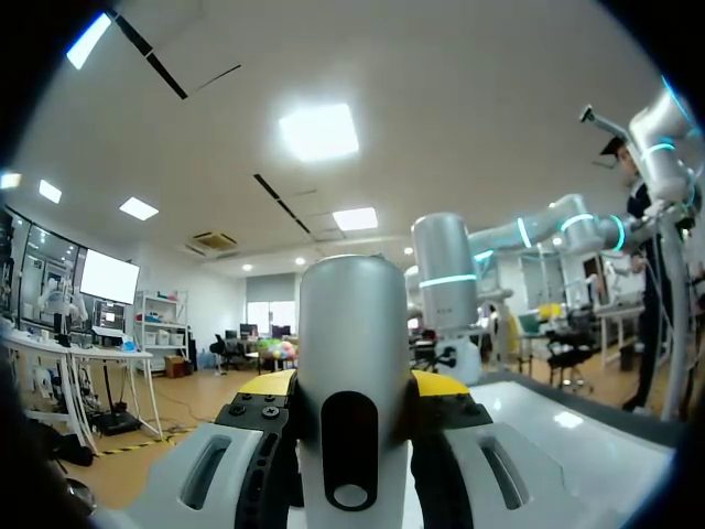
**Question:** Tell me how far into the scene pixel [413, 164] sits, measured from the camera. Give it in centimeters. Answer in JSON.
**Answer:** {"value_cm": 236}

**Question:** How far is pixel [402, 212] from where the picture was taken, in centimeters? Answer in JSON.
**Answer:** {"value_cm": 340}

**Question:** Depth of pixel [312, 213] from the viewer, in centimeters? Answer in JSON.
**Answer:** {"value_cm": 330}

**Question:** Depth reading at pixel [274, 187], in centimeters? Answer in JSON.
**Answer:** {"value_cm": 258}

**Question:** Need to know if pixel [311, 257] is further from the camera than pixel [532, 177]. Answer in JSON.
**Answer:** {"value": true}

